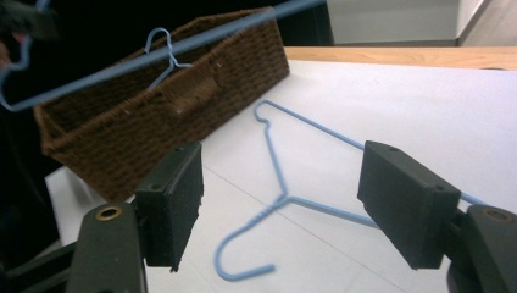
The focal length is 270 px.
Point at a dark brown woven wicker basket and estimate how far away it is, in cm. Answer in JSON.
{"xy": [114, 125], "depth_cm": 33.2}
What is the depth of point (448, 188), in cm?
6.7
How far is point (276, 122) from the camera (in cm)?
39.5
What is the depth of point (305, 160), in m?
0.31
